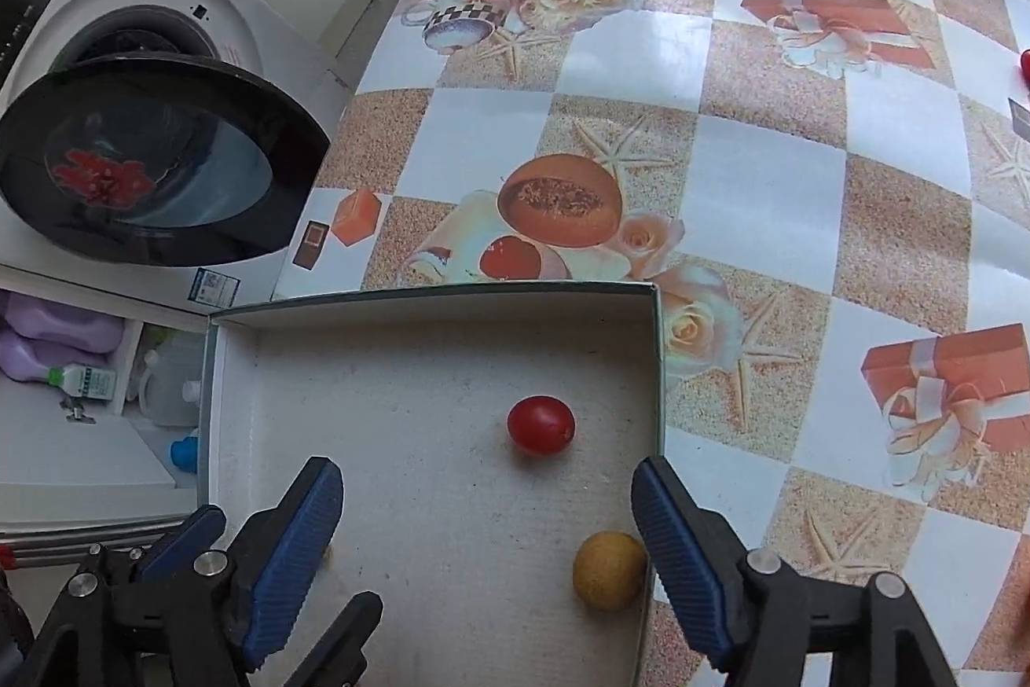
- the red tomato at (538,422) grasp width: 0.9 in.
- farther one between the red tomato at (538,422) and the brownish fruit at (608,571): The red tomato.
